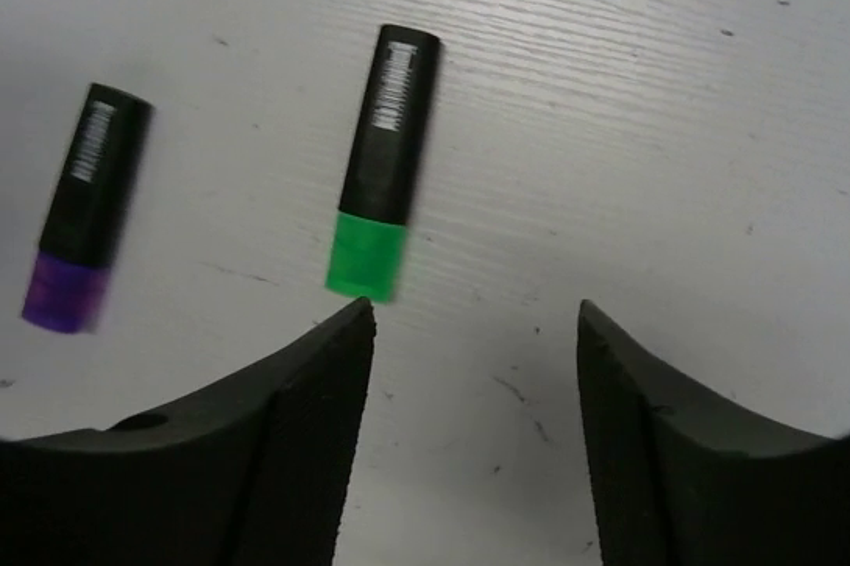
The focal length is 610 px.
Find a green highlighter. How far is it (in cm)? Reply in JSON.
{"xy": [379, 187], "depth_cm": 23.1}
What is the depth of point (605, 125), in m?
0.233
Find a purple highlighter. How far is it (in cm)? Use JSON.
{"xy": [81, 228], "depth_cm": 24.6}
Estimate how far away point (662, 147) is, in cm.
23.2
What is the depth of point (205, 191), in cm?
25.4
